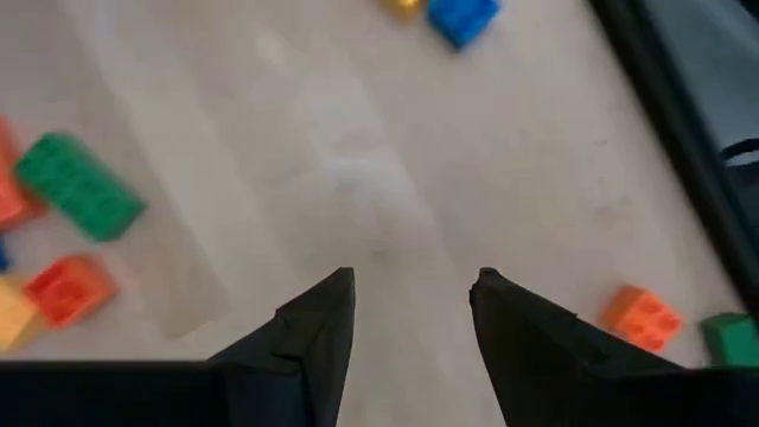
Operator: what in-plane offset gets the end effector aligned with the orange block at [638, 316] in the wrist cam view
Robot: right by 15.1 centimetres, down by 8.6 centimetres
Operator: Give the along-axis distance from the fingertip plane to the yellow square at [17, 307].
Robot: about 9.3 centimetres
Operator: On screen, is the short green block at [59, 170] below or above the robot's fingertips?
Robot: above
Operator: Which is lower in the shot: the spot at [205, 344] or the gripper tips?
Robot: the spot at [205, 344]
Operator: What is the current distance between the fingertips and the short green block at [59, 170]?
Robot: about 23.0 centimetres
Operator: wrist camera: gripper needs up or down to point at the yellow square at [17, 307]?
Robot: down
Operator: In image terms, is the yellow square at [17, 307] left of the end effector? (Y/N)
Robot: Y
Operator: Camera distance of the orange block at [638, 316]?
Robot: about 23.7 centimetres
